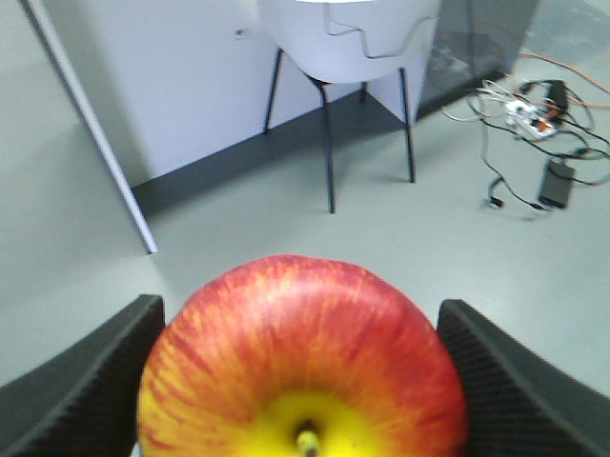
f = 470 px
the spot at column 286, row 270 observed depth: 0.10 m
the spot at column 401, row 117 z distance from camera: 2.02 m
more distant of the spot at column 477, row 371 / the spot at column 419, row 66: the spot at column 419, row 66
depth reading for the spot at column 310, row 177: 1.82 m
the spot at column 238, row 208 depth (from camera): 1.73 m
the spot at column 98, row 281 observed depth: 1.55 m
